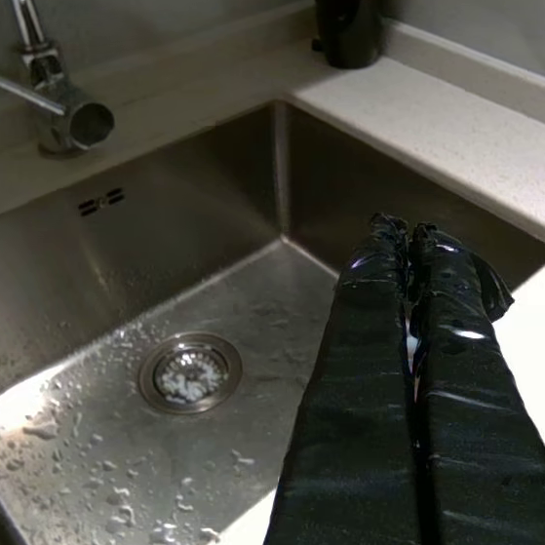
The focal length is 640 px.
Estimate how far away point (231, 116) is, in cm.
72.4
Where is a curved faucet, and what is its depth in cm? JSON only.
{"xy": [73, 117], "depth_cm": 56.6}
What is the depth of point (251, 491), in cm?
62.0
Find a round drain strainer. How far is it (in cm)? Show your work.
Position in the image: (190, 369)
Edge pixels: (139, 372), (240, 372)
Span in the image = 240 - 139 = 101 px
Physical span ≈ 11.2 cm
Distance = focal length · physical span / span in the image = 640 · 11.2 / 101 = 71.0 cm
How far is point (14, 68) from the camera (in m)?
0.622
